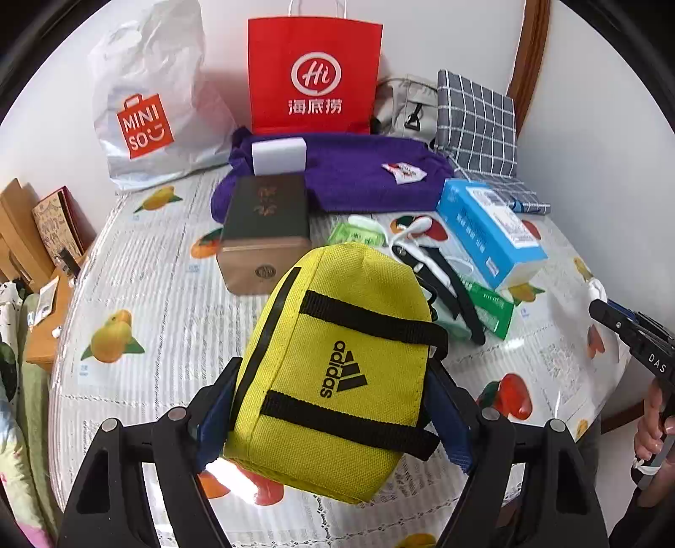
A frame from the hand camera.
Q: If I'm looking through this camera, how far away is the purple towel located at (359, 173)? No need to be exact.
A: 0.39 m
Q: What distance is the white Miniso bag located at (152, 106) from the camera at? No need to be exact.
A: 0.22 m
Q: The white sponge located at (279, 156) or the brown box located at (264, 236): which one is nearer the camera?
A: The brown box
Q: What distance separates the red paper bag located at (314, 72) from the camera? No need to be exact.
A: 0.32 m
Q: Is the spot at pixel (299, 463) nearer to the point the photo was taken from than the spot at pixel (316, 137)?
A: Yes
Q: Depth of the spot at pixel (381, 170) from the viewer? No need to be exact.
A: 0.40 m
